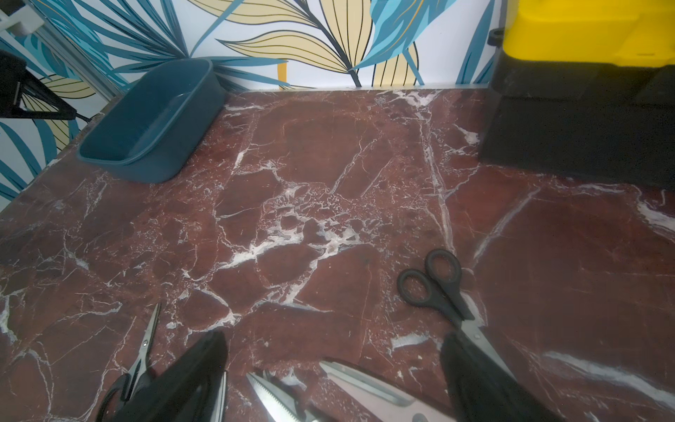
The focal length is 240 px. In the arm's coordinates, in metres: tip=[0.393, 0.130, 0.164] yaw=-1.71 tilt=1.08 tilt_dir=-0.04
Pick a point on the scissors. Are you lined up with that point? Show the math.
Scissors: at (441, 298)
Where the gripper would land if lowered straight down: (362, 365)
Offset right in the image ≈ 0.079 m
Offset up in the image ≈ 0.049 m
Image right, in the arm's axes = (cos(yaw), sin(yaw)) = (cos(-1.71), sin(-1.71)) = (-0.139, -0.990)
Image up, in the arm's axes = (-sin(yaw), cos(yaw)) = (0.990, -0.139)
Move = offset right × image right + offset up × image up = 0.079 × (-0.139, -0.990) + 0.049 × (0.990, -0.139) = (0.038, -0.085) m
Goal = tip + move = (0.393, 0.130) + (0.038, -0.085) = (0.431, 0.045) m
Distance to move = √(0.038² + (-0.085)²) = 0.093 m
Lined up (within 0.02 m)? 0.093 ≥ 0.02, so no
